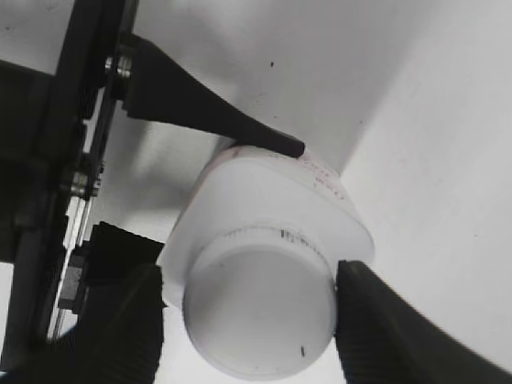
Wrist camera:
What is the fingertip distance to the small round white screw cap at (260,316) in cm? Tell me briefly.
Around 1.0 cm, I'd say.
